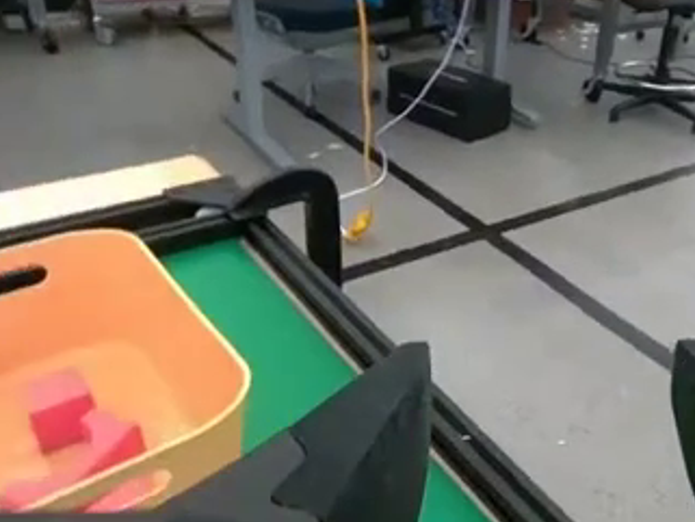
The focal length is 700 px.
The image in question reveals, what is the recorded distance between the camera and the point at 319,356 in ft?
1.549

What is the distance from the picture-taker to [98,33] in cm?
426.2

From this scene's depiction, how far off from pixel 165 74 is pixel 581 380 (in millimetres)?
2811

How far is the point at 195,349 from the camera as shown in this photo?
1.287 ft

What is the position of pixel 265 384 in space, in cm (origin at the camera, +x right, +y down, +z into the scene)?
(-4.8, 7.6, 45.1)

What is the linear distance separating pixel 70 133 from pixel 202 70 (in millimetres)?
900

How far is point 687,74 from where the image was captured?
3160 millimetres

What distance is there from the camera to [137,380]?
448mm

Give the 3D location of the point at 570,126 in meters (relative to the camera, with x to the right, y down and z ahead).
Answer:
(1.007, -0.608, 3.052)

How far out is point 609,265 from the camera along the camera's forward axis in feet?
6.885

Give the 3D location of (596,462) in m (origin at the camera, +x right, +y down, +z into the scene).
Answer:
(0.538, 0.438, 1.458)

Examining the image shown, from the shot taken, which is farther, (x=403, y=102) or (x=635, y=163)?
(x=403, y=102)

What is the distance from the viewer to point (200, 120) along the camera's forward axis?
125.77 inches

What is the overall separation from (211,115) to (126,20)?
1.740 metres

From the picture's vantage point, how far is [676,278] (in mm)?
2029

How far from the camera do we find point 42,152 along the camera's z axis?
2932 millimetres

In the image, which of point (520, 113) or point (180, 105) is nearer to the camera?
point (520, 113)

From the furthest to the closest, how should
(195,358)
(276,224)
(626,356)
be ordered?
(626,356) > (276,224) > (195,358)

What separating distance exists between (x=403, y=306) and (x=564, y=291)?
1.562ft

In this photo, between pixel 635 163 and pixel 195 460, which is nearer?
pixel 195 460

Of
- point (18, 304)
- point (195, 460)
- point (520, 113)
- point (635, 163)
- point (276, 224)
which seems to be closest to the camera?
point (195, 460)

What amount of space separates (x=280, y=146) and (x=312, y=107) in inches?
18.85

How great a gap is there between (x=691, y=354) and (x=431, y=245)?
2174 millimetres
